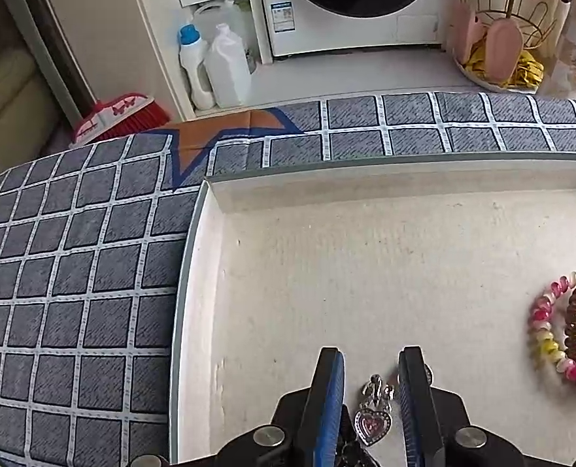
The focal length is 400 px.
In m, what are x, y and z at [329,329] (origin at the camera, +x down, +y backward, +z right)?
(0.051, -0.209, 0.021)

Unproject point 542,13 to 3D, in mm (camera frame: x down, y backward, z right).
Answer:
(-759, -994, 790)

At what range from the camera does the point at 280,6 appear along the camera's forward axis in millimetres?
1136

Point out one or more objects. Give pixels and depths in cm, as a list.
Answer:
- heart charm (369, 423): 17.2 cm

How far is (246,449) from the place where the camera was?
0.072 metres

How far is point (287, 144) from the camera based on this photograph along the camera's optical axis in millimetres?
290

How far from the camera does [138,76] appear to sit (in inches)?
39.46

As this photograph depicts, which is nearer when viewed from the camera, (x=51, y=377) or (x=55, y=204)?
(x=51, y=377)

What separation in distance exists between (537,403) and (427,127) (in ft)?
0.673

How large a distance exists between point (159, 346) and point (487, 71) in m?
1.210

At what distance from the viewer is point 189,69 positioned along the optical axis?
1.145 m

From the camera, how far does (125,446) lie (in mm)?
195

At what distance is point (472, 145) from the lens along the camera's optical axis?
0.264m

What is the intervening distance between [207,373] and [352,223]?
122mm

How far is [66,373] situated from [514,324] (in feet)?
0.908

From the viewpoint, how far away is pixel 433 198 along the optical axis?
0.794 feet

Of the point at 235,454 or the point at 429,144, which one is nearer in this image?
the point at 235,454

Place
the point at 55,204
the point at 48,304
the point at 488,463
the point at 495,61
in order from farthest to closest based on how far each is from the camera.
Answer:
the point at 495,61
the point at 55,204
the point at 48,304
the point at 488,463
